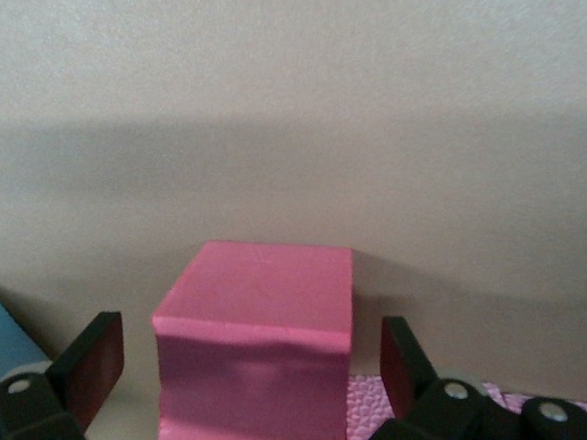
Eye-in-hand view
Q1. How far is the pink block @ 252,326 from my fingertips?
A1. 1.7 in.

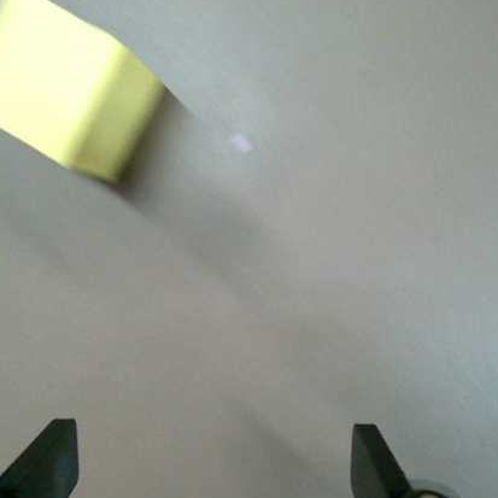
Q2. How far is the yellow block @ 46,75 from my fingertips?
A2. 7.1 in.

